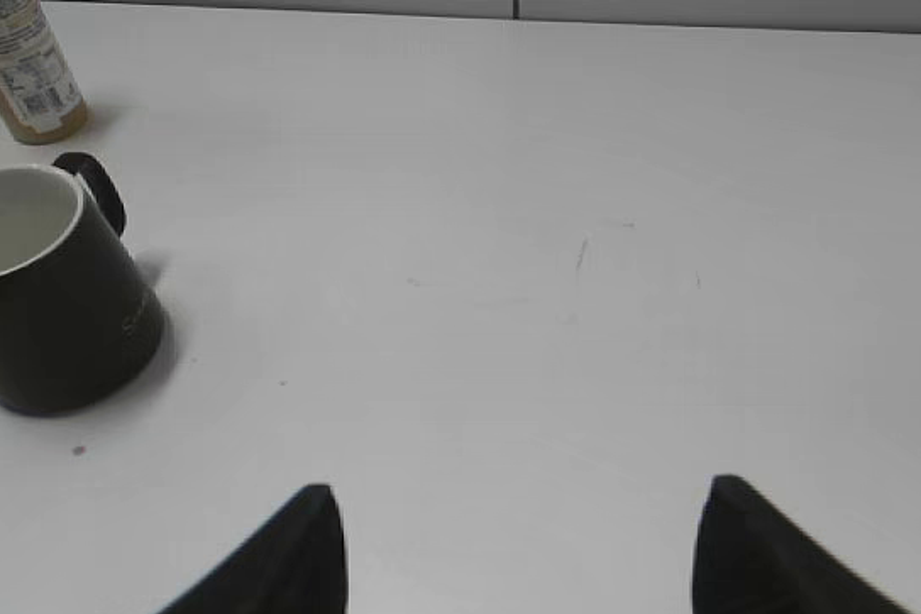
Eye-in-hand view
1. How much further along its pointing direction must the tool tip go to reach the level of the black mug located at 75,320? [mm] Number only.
259
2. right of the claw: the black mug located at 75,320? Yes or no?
No
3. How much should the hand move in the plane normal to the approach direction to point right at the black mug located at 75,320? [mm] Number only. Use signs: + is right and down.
(-197, 60)
